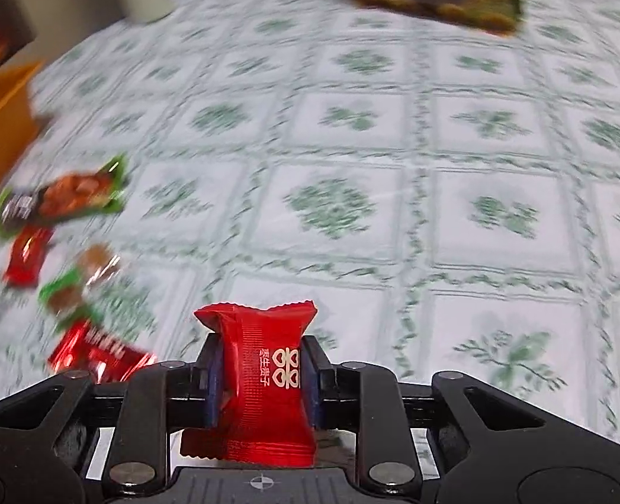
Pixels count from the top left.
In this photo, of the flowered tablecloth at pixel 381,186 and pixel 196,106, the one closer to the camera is the flowered tablecloth at pixel 381,186.
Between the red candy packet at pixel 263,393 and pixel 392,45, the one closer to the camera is the red candy packet at pixel 263,393.
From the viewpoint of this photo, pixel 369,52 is 0.365 metres away.
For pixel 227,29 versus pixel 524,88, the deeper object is pixel 227,29.
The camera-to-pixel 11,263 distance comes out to 0.248 metres.
